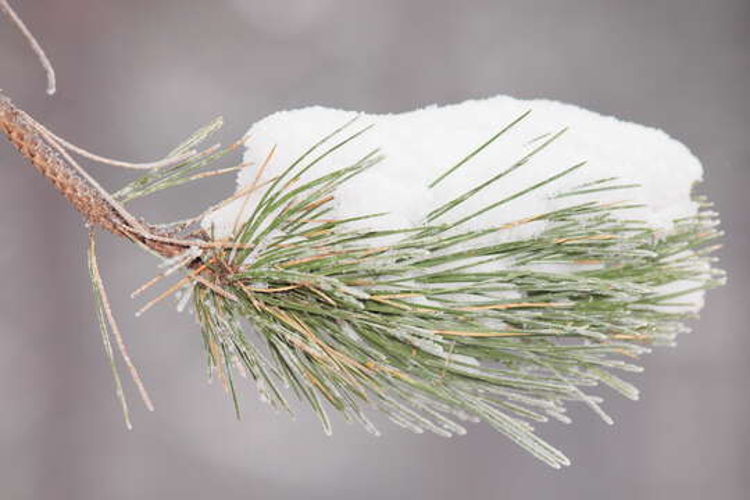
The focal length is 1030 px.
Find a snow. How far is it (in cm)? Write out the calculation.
Position in the image: (453, 142)
Edges: (245, 159), (699, 167)
Size in pixels = √((699 - 245)² + (167 - 159)²) = 454 px
Actual size ≈ 14.5 cm
Depth = focal length · actual size / size in pixels = 1030 · 14.5 / 454 = 32.9 cm
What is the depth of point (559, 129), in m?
0.343
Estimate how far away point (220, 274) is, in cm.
32.1
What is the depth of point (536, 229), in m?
0.320
